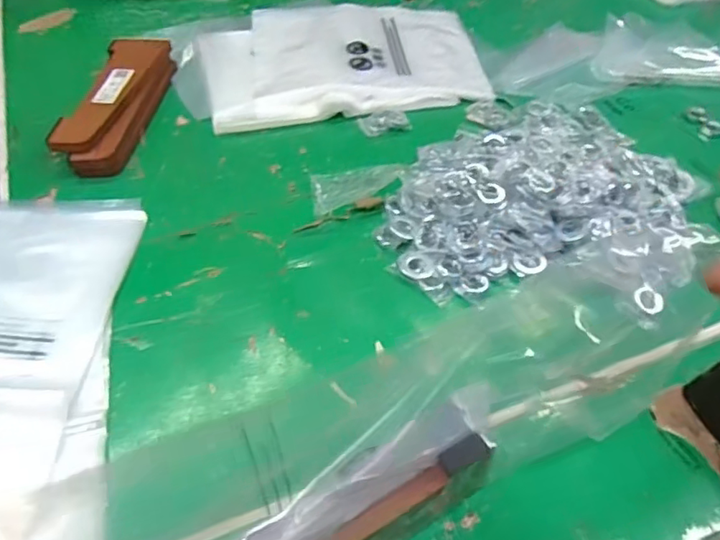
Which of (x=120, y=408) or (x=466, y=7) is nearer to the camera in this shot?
(x=120, y=408)

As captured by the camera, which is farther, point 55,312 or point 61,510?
point 55,312

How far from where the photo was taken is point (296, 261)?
60.8 cm

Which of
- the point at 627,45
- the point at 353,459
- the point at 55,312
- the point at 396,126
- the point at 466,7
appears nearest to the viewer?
the point at 353,459

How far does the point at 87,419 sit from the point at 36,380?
63 mm

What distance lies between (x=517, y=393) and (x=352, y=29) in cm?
61.0

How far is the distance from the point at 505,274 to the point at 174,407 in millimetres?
348

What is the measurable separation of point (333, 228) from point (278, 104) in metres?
0.233

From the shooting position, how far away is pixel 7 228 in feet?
2.002

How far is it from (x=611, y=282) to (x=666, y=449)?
6.75 inches

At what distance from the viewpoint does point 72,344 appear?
52.3 centimetres

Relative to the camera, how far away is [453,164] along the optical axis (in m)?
0.670

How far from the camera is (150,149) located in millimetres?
714

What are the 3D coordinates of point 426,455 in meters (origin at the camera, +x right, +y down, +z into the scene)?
(0.047, 0.131, 0.400)

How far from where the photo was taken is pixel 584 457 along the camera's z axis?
1.519 ft

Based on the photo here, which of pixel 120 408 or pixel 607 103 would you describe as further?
pixel 607 103

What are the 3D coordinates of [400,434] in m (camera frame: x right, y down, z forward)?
(0.029, 0.119, 0.411)

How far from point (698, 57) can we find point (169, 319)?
840mm

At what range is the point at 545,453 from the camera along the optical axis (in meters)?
0.467

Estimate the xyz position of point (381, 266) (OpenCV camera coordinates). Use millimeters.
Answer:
(23, -3, 600)

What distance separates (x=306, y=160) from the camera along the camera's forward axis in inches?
27.89

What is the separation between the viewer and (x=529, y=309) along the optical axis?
1.874 ft

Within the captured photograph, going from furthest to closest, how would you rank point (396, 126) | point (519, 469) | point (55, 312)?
point (396, 126) → point (55, 312) → point (519, 469)
